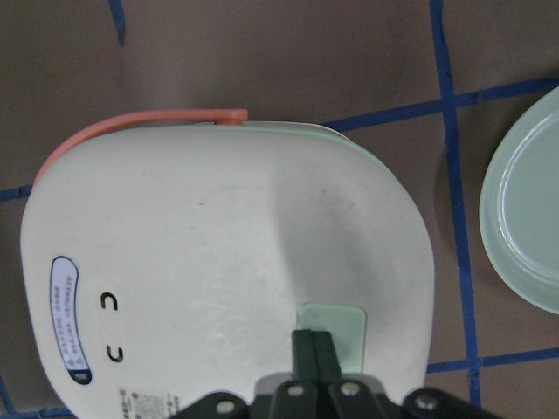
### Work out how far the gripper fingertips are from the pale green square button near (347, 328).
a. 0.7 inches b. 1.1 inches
a.

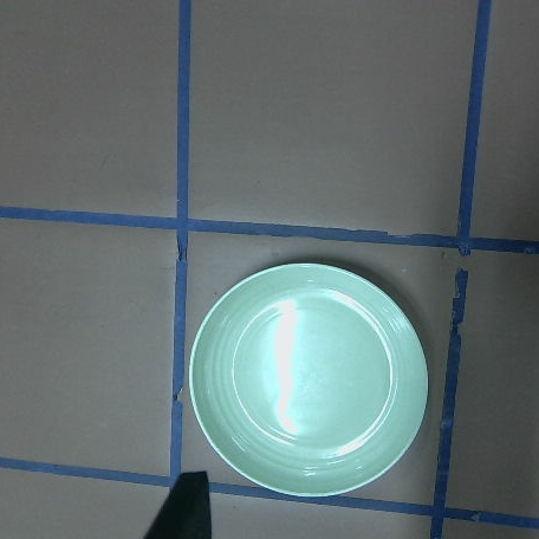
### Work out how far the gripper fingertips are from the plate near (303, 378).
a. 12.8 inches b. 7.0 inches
a.

